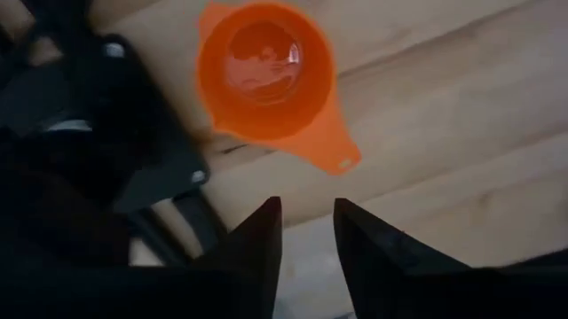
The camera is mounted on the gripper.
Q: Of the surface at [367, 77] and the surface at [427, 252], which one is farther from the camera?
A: The surface at [367, 77]
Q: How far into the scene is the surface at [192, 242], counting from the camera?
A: 28 centimeters
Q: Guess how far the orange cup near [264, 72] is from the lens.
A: 21 centimeters
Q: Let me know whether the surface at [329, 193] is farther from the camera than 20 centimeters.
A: Yep
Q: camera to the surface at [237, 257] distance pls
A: 6 centimeters
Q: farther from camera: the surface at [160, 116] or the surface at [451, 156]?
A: The surface at [451, 156]
